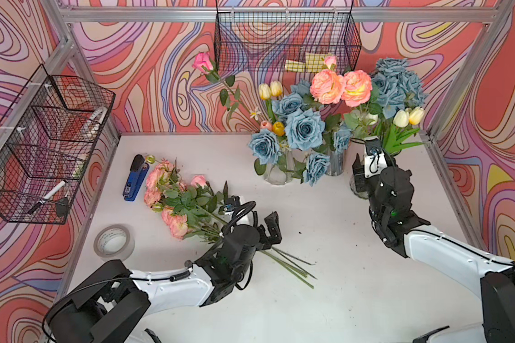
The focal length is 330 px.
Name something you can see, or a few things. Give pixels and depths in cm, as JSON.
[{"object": "blue stapler", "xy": [139, 168], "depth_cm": 108.2}, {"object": "magenta rosebud stem", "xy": [202, 60], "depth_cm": 83.4}]
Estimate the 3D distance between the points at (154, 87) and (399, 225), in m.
0.862
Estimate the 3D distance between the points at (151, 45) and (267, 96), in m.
0.394
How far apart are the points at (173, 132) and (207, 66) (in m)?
0.483
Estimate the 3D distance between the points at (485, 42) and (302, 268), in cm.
83.7
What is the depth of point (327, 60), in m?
0.674
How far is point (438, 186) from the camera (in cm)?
109.0
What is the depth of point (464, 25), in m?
0.964
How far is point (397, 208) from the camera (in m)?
0.667
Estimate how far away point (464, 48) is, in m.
1.015
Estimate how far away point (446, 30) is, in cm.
97.6
